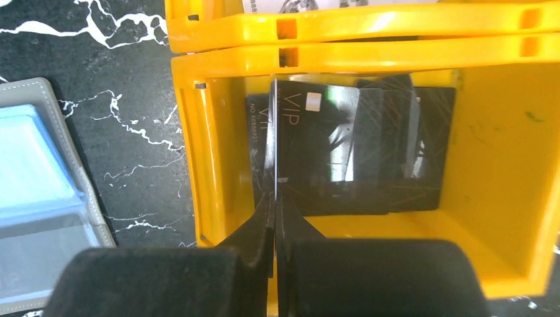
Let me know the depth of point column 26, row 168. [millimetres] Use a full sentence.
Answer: Measured from the camera, point column 26, row 168 is 174 mm away.
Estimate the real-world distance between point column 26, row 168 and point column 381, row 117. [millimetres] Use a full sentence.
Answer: As the crow flies, point column 26, row 168 to point column 381, row 117 is 222 mm.
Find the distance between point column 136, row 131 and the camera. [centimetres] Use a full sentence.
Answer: Looking through the camera, point column 136, row 131 is about 18.6 cm away.
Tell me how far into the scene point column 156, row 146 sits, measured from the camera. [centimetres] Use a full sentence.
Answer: The estimated depth of point column 156, row 146 from the camera is 18.9 cm.
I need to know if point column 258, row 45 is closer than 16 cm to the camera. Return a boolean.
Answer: True
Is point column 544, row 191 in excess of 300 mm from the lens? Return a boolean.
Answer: False
